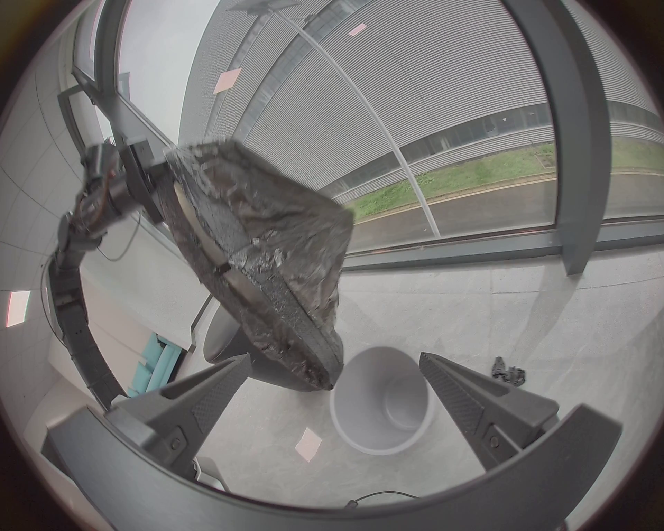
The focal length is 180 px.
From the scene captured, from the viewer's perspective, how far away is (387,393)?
45.9cm

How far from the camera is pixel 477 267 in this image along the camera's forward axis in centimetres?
53.3

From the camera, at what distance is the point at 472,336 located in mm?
430

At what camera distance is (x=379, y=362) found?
0.404m

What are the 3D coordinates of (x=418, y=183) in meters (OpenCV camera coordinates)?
(0.262, -0.253, 0.482)

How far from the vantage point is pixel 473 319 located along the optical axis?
45.5 cm

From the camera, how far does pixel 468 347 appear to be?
1.380 feet

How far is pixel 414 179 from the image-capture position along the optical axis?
1.551 feet

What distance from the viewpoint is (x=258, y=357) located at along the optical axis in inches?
17.21

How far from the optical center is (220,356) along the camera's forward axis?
39.4cm
